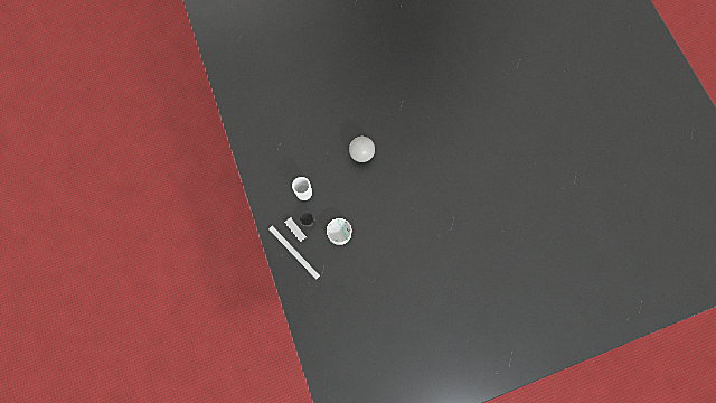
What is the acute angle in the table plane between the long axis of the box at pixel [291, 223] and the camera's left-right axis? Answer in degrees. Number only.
51

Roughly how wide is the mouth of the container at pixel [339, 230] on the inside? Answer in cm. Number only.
5

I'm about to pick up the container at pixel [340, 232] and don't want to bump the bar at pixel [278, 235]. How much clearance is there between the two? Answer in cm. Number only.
7

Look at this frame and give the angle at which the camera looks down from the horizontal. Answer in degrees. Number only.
76

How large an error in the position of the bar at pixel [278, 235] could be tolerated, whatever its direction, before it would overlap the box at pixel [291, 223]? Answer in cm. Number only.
2

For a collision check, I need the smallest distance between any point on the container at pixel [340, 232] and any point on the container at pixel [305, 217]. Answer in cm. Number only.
3

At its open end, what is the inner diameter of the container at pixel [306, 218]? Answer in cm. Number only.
3

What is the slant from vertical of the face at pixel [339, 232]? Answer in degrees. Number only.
90

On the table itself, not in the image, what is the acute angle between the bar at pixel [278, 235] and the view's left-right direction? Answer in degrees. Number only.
46

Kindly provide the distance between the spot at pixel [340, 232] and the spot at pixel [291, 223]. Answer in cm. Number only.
11

